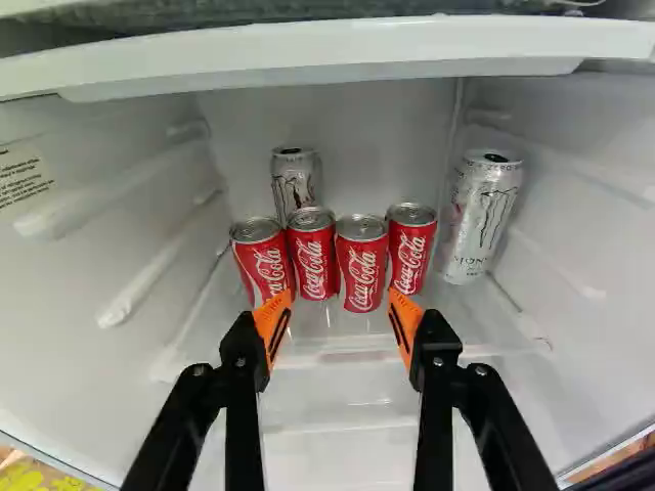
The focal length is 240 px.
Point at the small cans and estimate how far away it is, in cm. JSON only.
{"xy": [363, 267], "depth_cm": 24.2}
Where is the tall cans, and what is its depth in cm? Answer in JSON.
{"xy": [482, 221], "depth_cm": 25.4}
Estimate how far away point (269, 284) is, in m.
0.258
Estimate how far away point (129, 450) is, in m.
0.198
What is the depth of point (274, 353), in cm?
15.8
